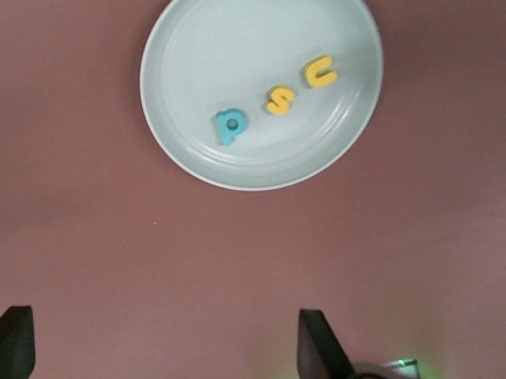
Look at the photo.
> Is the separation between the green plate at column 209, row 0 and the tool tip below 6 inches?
no
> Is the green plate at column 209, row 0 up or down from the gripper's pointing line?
up
